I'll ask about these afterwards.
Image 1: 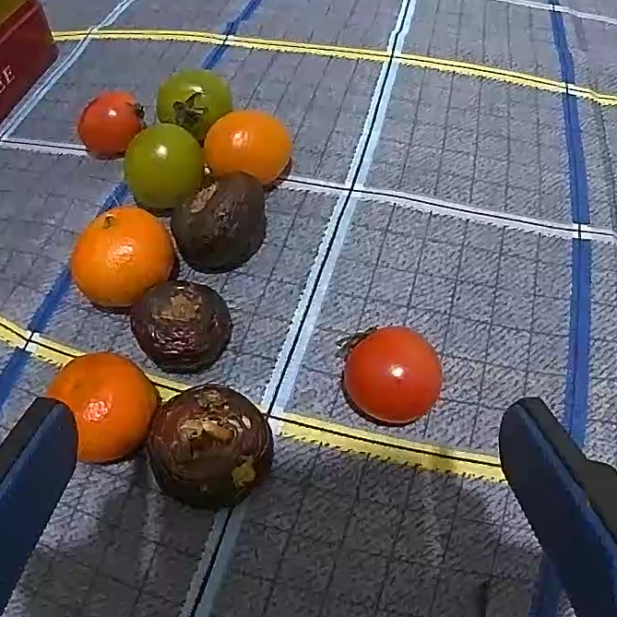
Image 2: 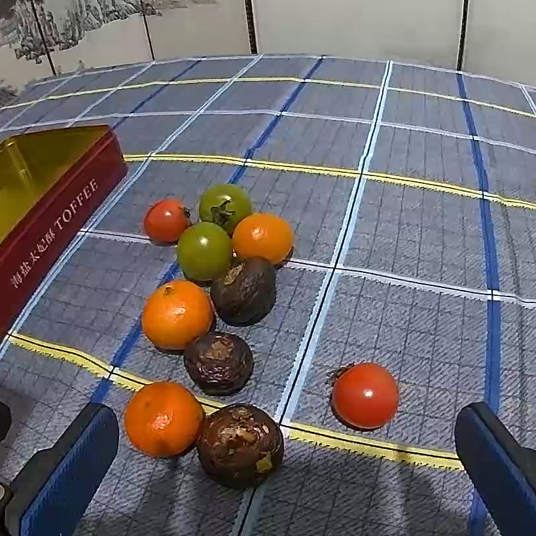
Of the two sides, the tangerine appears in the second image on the left.
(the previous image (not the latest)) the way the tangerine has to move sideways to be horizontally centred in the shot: right.
